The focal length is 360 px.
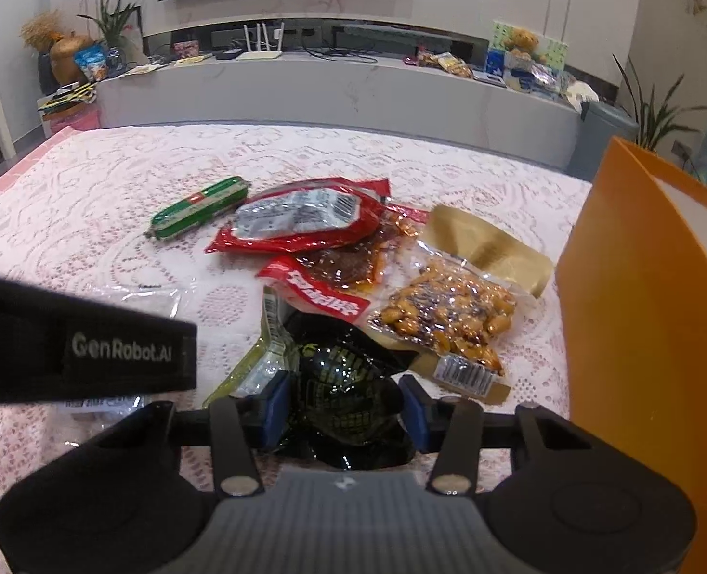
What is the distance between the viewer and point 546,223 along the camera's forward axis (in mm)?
298

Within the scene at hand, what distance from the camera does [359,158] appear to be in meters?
0.355

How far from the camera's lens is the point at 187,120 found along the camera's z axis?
1577 mm

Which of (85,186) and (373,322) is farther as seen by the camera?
(85,186)

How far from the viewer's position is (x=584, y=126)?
46.10 inches

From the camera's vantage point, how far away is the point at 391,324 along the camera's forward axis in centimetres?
18.8

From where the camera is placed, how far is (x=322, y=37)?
1.453 metres

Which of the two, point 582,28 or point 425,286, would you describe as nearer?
point 425,286

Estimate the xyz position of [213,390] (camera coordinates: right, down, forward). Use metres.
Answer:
(-0.068, 0.050, 0.163)

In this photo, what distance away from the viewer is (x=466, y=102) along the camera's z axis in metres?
1.329

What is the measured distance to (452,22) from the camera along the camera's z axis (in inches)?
50.74

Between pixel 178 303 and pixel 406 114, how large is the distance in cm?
147.3

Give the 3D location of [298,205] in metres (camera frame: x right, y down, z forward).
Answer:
(-0.033, -0.050, 0.216)

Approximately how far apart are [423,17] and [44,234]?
1694mm

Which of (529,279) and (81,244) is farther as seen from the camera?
(81,244)

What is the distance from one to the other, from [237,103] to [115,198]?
1471mm

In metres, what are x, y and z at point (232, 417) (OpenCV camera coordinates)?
(-0.031, 0.033, 0.084)

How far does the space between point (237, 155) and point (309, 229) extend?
0.195 metres

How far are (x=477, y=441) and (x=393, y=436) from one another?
0.062 metres

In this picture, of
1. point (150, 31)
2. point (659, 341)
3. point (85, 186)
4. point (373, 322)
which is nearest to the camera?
point (659, 341)

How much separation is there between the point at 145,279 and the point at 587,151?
1.573m

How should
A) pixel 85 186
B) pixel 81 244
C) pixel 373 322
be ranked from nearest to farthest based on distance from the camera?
pixel 373 322, pixel 81 244, pixel 85 186

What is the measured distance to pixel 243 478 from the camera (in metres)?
0.057
